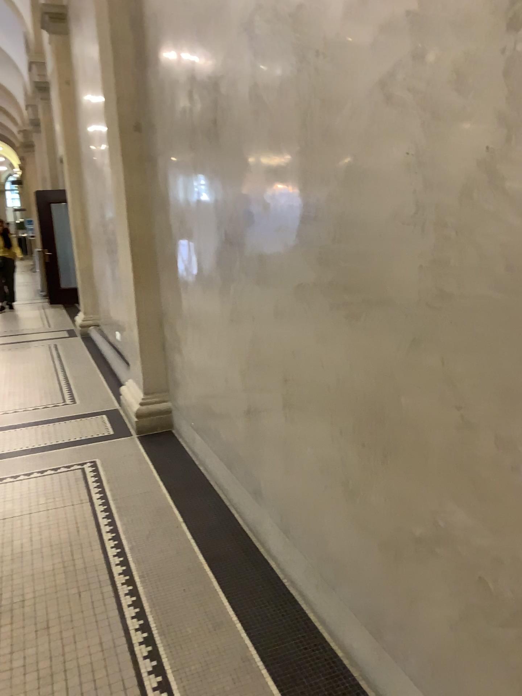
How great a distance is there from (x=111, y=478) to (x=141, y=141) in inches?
89.5

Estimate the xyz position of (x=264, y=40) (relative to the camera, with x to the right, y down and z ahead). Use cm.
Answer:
(1, -107, 204)

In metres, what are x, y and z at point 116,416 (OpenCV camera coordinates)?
(-1.16, 0.56, 4.63)

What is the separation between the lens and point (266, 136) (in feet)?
6.94

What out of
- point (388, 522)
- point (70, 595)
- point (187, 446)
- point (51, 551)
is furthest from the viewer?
point (187, 446)

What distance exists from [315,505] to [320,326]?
2.24ft

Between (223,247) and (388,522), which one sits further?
(223,247)

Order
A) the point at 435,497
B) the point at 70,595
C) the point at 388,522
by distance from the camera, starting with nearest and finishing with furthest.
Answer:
the point at 435,497, the point at 388,522, the point at 70,595

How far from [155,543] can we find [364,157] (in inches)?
81.7

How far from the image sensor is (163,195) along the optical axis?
3.76 meters

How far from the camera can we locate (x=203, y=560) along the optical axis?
2645 mm

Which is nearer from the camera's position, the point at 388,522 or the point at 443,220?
the point at 443,220

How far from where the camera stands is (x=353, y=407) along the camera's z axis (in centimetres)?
177

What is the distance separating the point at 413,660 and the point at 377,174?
134cm

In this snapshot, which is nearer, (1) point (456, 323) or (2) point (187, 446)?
(1) point (456, 323)

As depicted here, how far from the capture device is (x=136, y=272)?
166 inches

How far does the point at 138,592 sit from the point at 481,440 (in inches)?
68.7

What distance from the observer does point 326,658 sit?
2.05 m

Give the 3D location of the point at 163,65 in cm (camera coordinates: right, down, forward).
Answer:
(-56, -160, 330)

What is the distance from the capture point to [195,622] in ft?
7.37

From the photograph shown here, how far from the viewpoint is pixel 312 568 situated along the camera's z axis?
2.22 meters

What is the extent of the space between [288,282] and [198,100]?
4.03 feet

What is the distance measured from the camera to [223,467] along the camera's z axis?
322 cm
